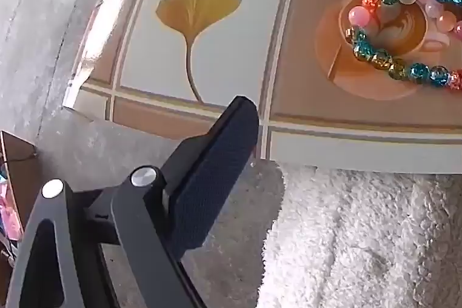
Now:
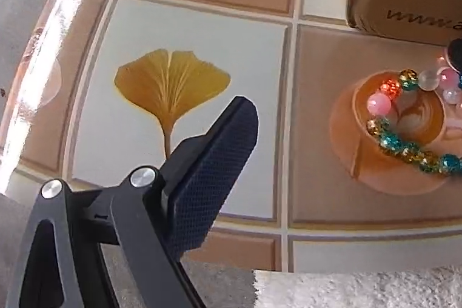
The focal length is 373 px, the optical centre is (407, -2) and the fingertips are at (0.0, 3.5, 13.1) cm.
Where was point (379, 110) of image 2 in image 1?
[358, 21]
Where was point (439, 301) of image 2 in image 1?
[398, 209]
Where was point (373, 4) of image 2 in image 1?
out of view
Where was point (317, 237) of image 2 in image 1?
[292, 130]
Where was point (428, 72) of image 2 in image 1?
out of view
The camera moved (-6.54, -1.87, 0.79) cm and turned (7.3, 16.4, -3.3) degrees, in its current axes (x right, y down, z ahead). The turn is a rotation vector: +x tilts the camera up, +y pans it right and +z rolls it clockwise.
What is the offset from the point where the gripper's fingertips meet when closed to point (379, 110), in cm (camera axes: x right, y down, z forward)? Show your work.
In image 1: (358, 21)
Lens distortion: small
With the camera's turn undone = (358, 21) rotated by (-7.3, -16.4, 3.3) degrees = (237, 67)
Disparity in x = 237 − 379 = -142 px
Pixels from centre = 237 − 407 = -170 px
Depth = (focal length × move right − pixels from centre × move ahead) ÷ disparity = (373 × (-6.54) − (-170) × 0.79) ÷ (-142) = (-2439.42 − (-134.3)) ÷ (-142) = -2305.12 ÷ (-142) = 16.2 cm
Right of the camera ≈ -1.3 cm
Down from the camera ≈ 5.1 cm
From the fingertips = (right, down, depth) − fingertips = (-1.3, 5.1, 16.2) − (0.0, 3.5, 13.1) = (-1.3, 1.6, 3.1) cm
Would the fingertips close on that exact spot? no
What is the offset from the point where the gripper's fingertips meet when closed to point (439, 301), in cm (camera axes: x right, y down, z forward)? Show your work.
In image 1: (398, 209)
Lens distortion: too large to triangulate
Estimated depth ≈ 12.3 cm
Right of the camera ≈ 1.4 cm
Down from the camera ≈ 13.3 cm
From the fingertips = (right, down, depth) − fingertips = (1.4, 13.3, 12.3) − (0.0, 3.5, 13.1) = (1.4, 9.8, -0.8) cm
Would the fingertips close on that exact spot? no
